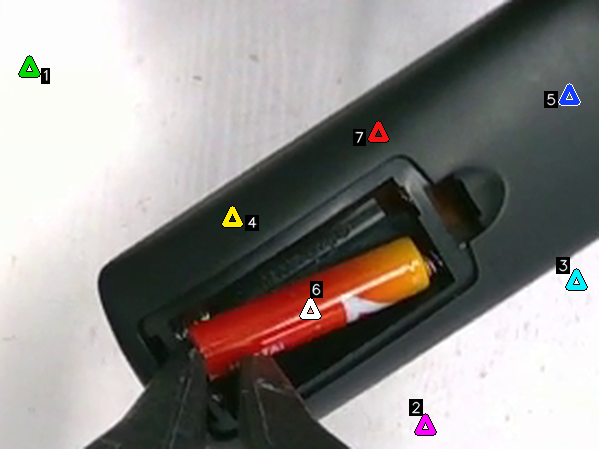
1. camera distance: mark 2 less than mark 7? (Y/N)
N
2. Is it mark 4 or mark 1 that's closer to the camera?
mark 4
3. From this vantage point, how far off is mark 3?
340 millimeters
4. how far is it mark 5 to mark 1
193 millimeters
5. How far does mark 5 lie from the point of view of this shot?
152 millimeters
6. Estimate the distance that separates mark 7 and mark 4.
29 millimeters
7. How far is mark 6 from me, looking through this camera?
146 millimeters
